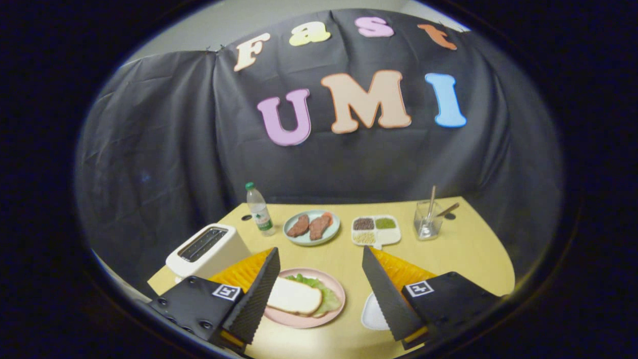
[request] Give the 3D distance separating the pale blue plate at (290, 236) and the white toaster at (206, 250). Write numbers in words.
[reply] thirty-one centimetres
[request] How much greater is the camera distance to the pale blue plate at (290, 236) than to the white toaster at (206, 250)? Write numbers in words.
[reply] twenty-six centimetres
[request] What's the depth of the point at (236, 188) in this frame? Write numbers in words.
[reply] ninety-six centimetres
